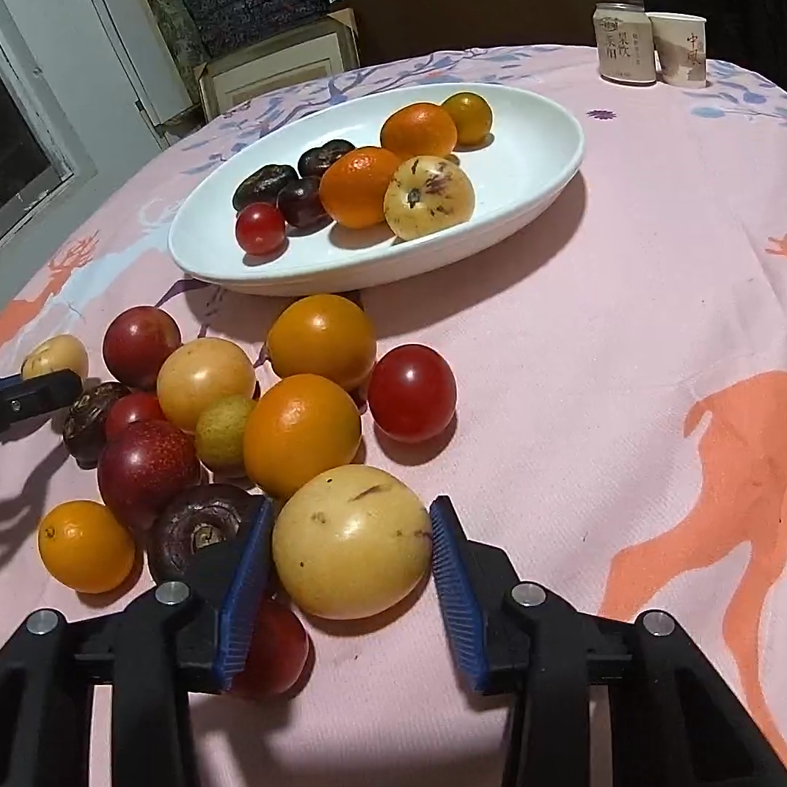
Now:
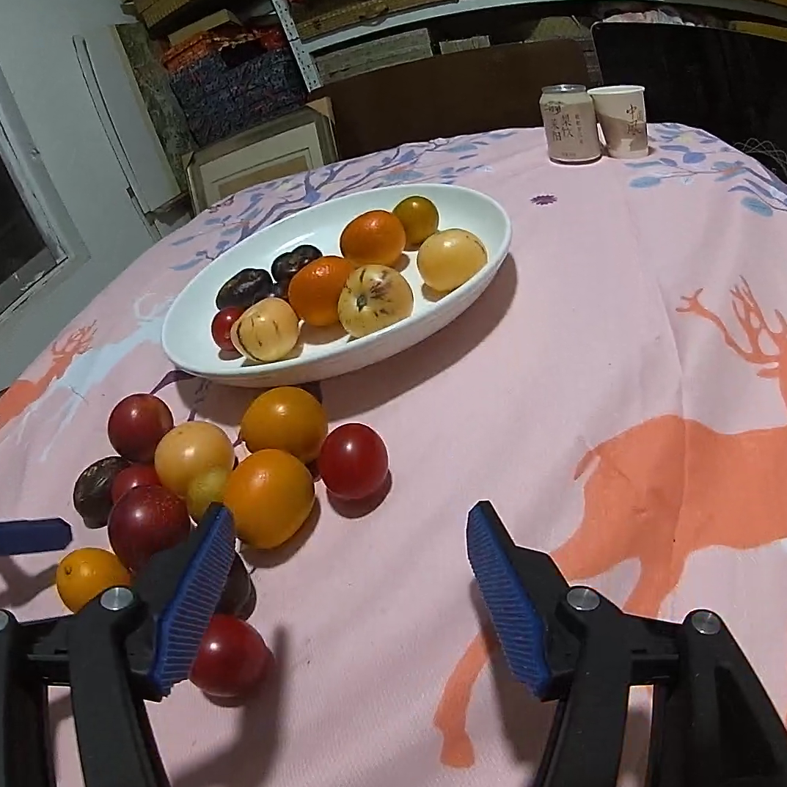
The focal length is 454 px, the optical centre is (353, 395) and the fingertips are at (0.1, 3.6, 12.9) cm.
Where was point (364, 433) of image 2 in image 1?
[428, 358]
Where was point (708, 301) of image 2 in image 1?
out of view
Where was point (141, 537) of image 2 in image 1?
[138, 486]
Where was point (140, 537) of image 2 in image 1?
[136, 485]
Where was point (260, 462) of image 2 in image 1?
[293, 391]
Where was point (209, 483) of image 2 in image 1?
[224, 416]
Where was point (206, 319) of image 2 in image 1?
[221, 219]
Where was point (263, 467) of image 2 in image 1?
[298, 398]
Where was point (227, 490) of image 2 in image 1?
[250, 426]
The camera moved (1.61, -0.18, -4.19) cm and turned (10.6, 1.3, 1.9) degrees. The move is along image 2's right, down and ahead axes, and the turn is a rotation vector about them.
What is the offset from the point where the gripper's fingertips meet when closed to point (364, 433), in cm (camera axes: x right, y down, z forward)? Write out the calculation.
In image 1: (428, 358)
Lens distortion: small
With the camera's turn undone = (428, 358) rotated by (-10.6, -1.3, -1.9) degrees = (418, 440)
Parallax in x = 418 - 364 = 54 px
Pixels from centre = 418 - 353 = 65 px
Depth = (focal length * move right - pixels from centre * move ahead) / parallax = (454 * 1.61 - 65 * (-4.19)) / 54 = (730.94 - (-272.35)) / 54 = 1003.29 / 54 = 18.6 cm
Right of the camera = (x - centre x) * depth / focal length = (364 - 353) * 18.6 / 454 = 0.5 cm
Down from the camera = (y - centre y) * depth / focal length = (433 - 395) * 18.6 / 454 = 1.6 cm
Offset = (right, down, depth) - fingertips = (0.5, 1.6, 18.6) - (0.1, 3.6, 12.9) = (0.4, -2.0, 5.7) cm
Between the fingers? no
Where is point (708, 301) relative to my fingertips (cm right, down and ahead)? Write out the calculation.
In image 1: out of view, so can't triangulate
Depth ~ 18.7 cm
Right of the camera ~ 19.4 cm
Down from the camera ~ -5.1 cm
Offset = (right, down, depth) - fingertips = (19.4, -5.1, 18.7) - (0.1, 3.6, 12.9) = (19.3, -8.7, 5.8) cm
Between the fingers? no
